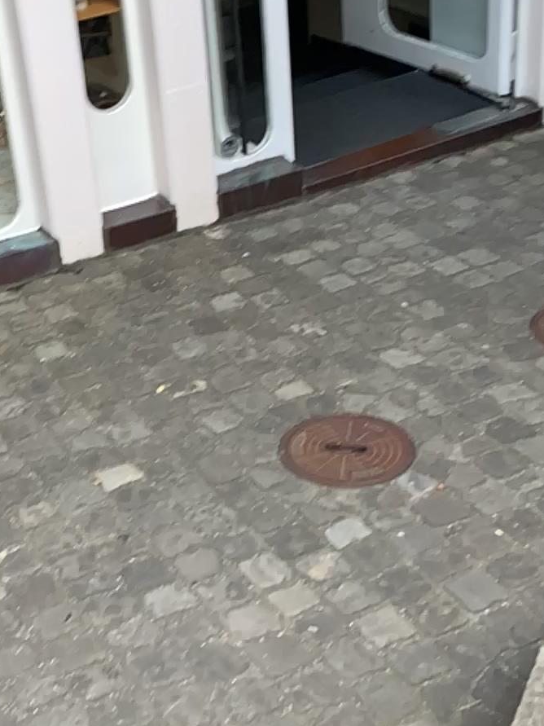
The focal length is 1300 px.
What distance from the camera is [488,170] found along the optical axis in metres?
4.40

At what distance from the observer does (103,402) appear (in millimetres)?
3192

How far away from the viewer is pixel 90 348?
3439mm

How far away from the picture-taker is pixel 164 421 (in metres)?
3.11

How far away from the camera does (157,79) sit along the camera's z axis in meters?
3.77

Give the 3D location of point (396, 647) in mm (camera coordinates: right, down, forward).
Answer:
(222, 512, 2403)

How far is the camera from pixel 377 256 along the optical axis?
152 inches

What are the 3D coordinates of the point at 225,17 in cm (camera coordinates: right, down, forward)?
(-14, -107, 398)

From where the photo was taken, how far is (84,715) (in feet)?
7.35

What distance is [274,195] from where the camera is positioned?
4.23 metres

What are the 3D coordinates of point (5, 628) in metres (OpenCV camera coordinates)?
(-0.50, 0.50, 2.44)

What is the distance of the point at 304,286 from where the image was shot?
3.71 m
